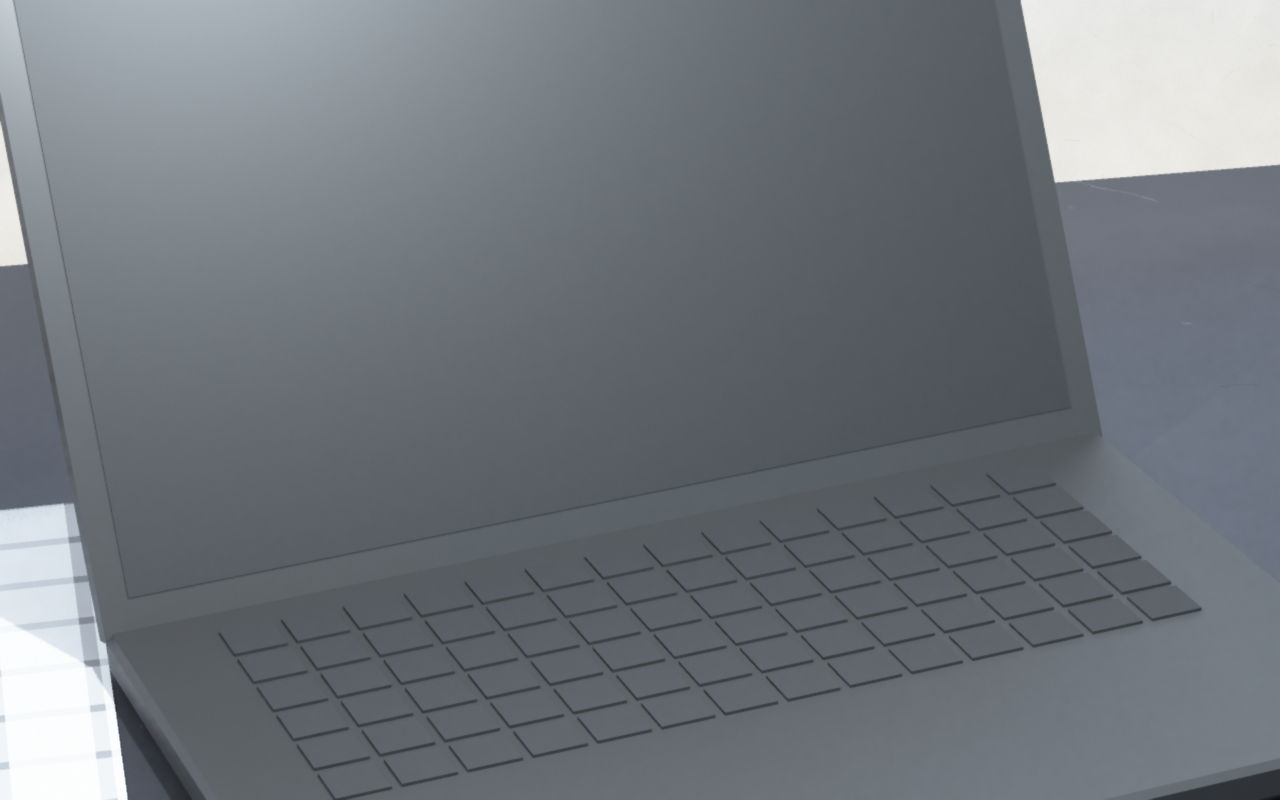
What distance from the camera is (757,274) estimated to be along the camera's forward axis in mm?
1385

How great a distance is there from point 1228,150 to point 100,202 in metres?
0.594

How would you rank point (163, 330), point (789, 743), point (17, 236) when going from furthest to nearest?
point (17, 236), point (163, 330), point (789, 743)

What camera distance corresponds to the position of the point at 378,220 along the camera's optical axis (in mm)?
1347

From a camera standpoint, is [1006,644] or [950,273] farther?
[950,273]

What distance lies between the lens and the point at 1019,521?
1361mm

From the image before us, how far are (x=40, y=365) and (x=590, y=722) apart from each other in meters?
0.355

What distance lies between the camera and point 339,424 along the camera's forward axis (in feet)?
4.399

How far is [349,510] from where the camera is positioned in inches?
52.79

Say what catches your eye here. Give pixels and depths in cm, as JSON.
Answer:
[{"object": "laptop", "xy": [606, 409], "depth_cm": 136.8}]

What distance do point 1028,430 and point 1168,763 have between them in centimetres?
21.2

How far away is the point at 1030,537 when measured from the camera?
1349 mm

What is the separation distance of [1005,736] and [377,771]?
6.79 inches

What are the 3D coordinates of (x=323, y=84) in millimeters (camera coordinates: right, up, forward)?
(-94, 94, 1344)

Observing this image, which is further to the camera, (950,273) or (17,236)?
(17,236)

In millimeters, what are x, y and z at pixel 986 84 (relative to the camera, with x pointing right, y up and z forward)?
(109, 99, 1412)

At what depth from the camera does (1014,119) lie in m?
1.414

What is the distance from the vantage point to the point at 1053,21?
1.738m
